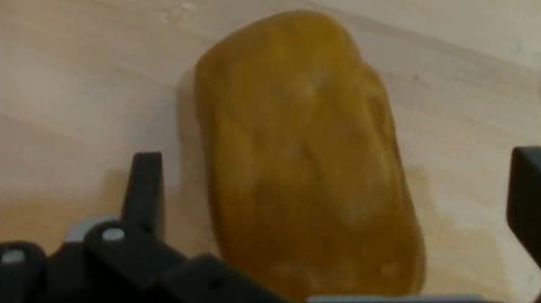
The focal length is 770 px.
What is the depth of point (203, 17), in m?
0.270
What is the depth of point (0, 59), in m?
0.267
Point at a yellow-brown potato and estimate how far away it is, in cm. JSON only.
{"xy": [310, 150], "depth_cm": 20.4}
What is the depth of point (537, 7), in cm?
26.8
